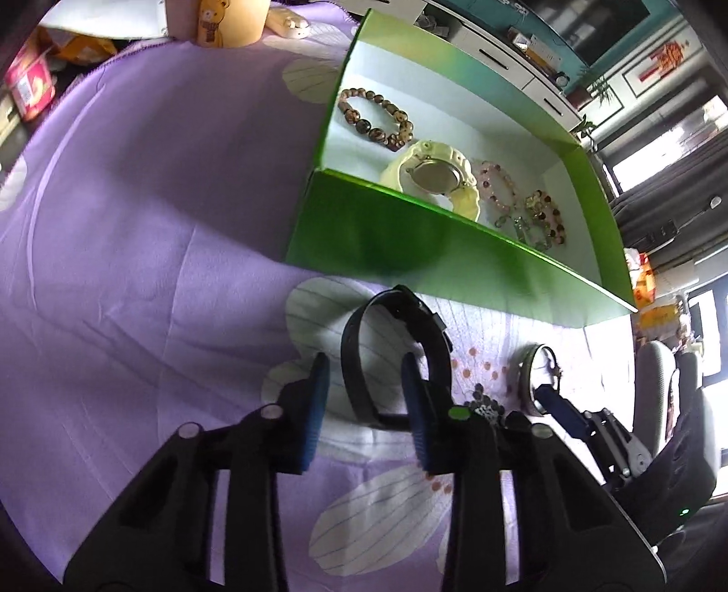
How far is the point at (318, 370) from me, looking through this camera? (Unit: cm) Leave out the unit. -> 10.4
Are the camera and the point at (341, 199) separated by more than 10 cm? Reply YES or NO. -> NO
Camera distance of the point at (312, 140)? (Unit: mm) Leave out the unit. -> 164
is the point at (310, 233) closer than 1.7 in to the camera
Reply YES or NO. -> NO
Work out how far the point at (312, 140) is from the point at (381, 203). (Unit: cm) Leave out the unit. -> 11.6
